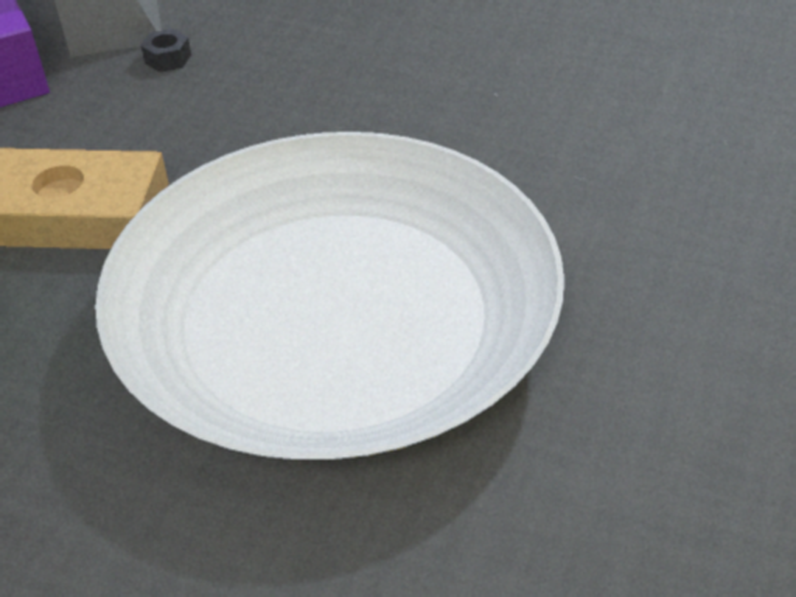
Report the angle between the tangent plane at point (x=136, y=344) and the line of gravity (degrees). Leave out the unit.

50

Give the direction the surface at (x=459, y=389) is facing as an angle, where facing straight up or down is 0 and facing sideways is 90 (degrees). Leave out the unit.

34

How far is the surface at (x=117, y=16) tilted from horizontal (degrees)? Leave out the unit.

90

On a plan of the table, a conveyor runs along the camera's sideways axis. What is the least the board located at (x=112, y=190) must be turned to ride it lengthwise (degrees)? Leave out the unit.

4

